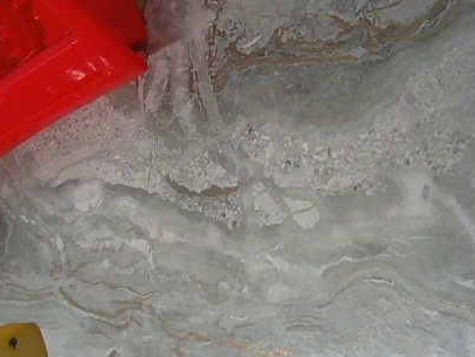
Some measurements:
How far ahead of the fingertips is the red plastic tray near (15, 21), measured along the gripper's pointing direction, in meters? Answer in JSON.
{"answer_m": 0.162}
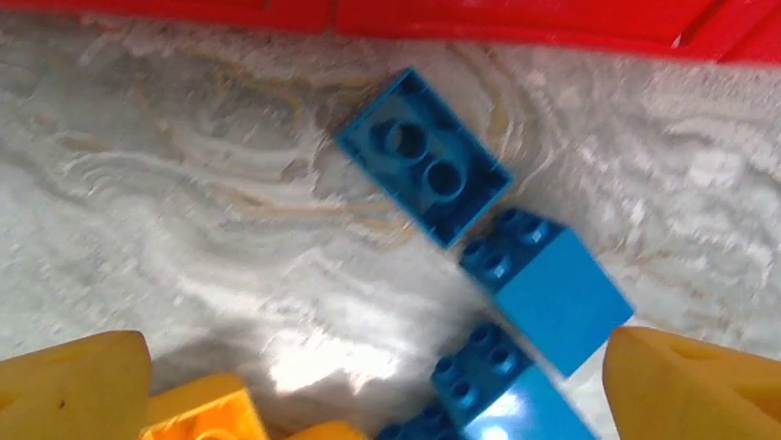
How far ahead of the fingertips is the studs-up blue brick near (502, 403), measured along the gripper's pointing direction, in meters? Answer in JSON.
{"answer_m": 0.041}
